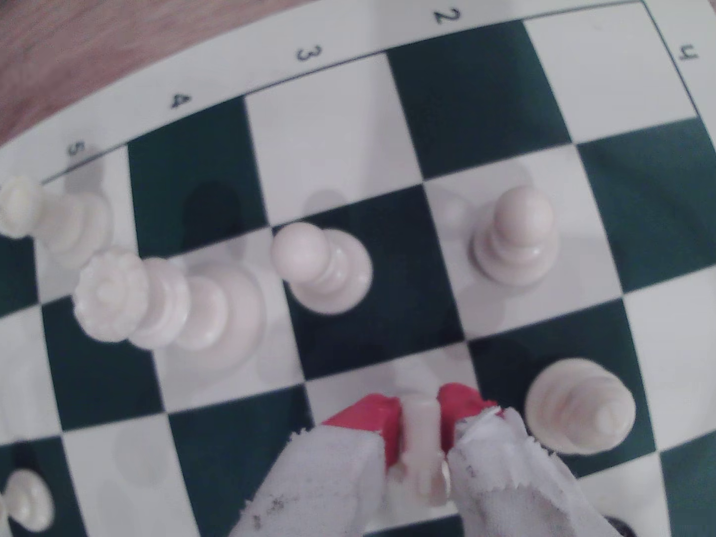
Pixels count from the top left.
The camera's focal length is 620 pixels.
Camera-wise, the spot at pixel (176,275) or the bare dark square @ (195,181), which is closer? spot at pixel (176,275)
Can you tell how far the spot at pixel (648,414) is from the camera in cm? 12.4
What is the depth value of the spot at pixel (493,362) in cm? 13.3
So how far away from us is the spot at pixel (154,162) in this picture in cm? 15.7
